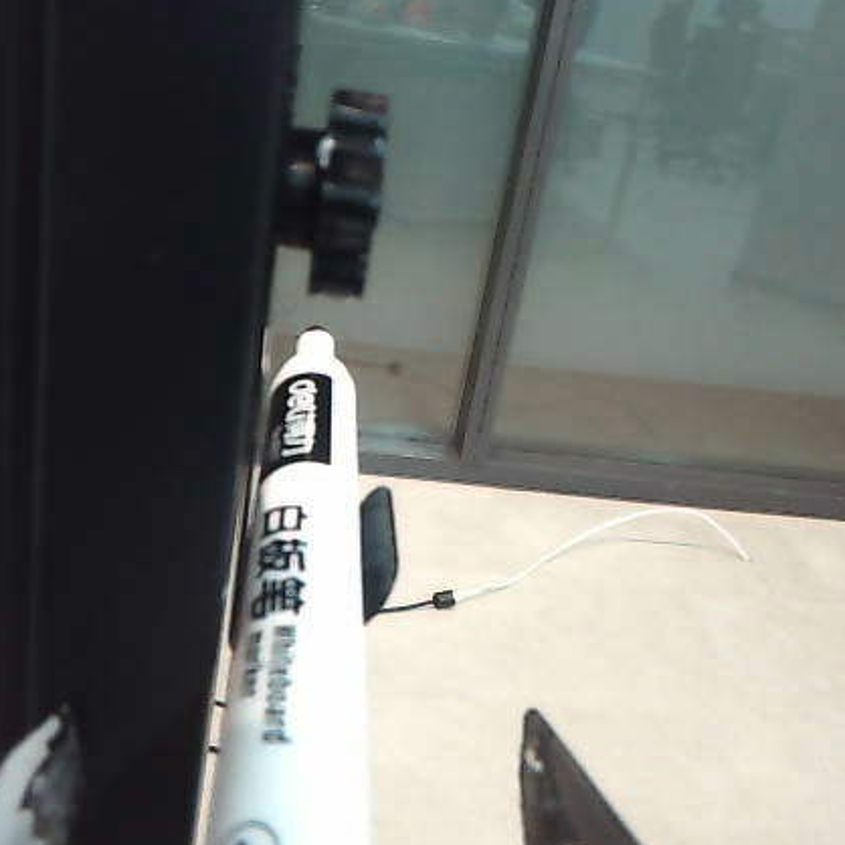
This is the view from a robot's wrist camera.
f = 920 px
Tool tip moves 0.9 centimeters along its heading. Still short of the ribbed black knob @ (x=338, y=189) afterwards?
yes
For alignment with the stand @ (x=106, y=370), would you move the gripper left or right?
left
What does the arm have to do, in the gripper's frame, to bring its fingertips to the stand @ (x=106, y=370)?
left 1.9 centimeters, up 3.4 centimeters and forward 1.4 centimeters
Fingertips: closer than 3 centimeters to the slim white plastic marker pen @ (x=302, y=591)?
yes
